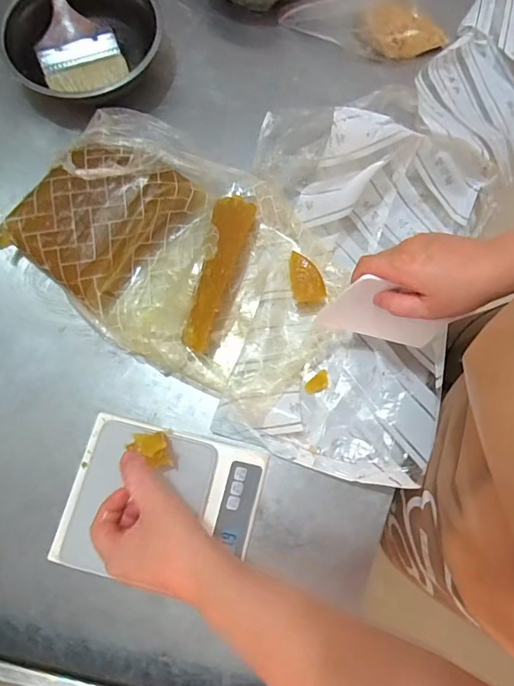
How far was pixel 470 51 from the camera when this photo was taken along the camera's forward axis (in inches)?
23.46

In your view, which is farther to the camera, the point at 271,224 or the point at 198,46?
the point at 198,46

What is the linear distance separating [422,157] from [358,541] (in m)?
0.45

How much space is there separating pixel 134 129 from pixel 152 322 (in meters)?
0.22

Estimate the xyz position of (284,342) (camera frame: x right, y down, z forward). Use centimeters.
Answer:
(3.3, -0.2, 53.2)

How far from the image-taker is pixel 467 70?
23.48 inches

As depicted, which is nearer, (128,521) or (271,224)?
(128,521)

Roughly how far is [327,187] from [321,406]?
25.6 cm

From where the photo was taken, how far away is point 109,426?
0.50m

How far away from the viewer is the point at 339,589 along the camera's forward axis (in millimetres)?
500

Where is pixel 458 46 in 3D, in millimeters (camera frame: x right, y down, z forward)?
(267, -393, 569)

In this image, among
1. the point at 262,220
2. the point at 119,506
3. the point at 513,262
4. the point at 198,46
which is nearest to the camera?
the point at 513,262

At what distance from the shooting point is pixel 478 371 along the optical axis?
0.29 metres

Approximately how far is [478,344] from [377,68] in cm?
50.0

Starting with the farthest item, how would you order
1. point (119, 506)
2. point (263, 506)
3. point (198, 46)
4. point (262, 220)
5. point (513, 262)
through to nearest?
point (198, 46) > point (262, 220) > point (263, 506) > point (119, 506) > point (513, 262)

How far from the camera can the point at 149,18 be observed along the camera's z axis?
601mm

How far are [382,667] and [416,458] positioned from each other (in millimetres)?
217

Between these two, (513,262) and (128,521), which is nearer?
(513,262)

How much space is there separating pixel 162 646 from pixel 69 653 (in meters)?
0.09

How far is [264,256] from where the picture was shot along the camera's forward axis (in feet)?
1.84

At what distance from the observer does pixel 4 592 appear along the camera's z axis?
0.50m

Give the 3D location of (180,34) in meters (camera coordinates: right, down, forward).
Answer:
(-0.110, -0.445, 0.638)

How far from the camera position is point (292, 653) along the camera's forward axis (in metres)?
0.32
